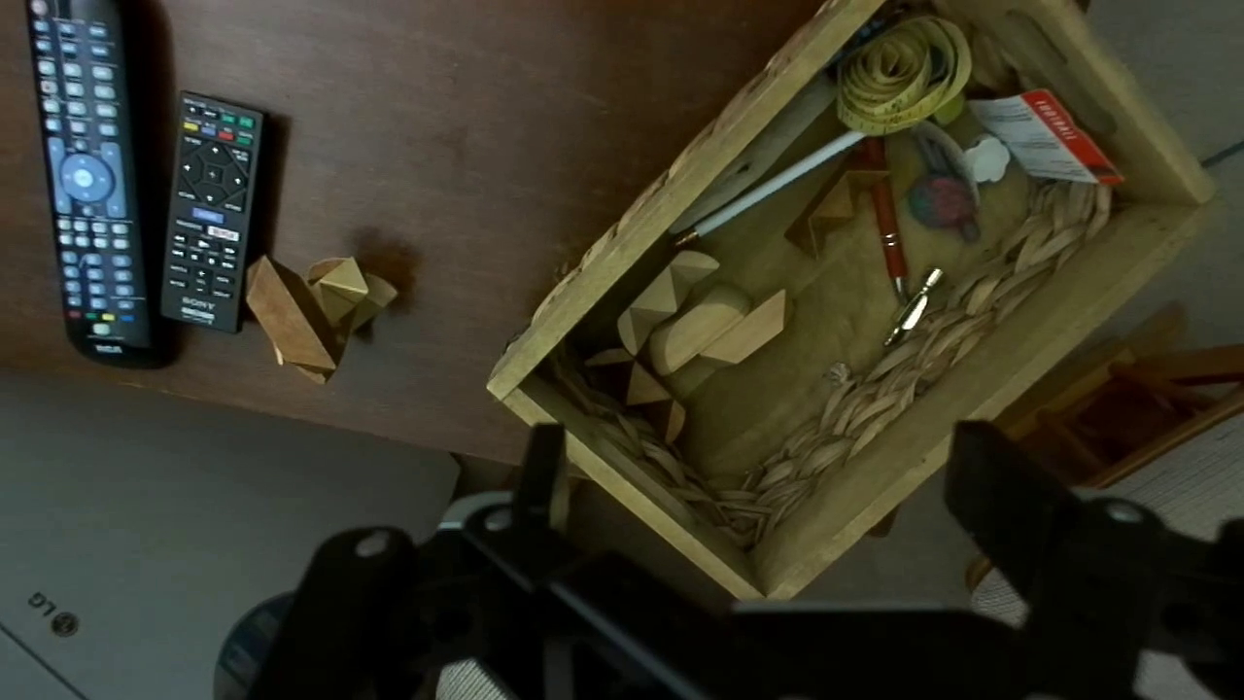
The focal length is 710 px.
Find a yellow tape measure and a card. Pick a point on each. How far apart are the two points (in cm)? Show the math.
Yellow tape measure: at (904, 78), depth ~ 36.5 cm
Card: at (1045, 137), depth ~ 36.4 cm
Offset across the image ~ 7.8 cm
Depth offset = 36.5 - 36.4 = 0.1 cm
Distance = sqrt(offset across the image**2 + depth offset**2) = sqrt(7.8**2 + 0.1**2) = 7.8 cm
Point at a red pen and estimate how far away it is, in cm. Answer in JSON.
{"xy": [887, 219], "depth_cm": 42.3}
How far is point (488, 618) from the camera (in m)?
0.115
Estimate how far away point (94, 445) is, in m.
0.530
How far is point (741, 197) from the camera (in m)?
0.420
